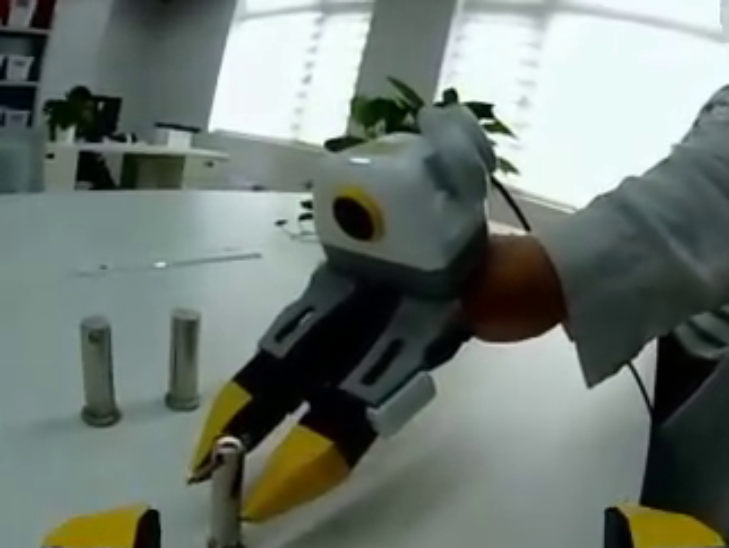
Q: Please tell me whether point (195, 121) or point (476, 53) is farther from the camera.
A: Point (195, 121).
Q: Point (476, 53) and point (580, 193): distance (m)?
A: 1.1 m.
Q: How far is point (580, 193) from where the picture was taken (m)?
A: 2.4 m.
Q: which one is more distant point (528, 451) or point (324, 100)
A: Point (324, 100).
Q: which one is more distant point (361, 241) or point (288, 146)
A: Point (288, 146).
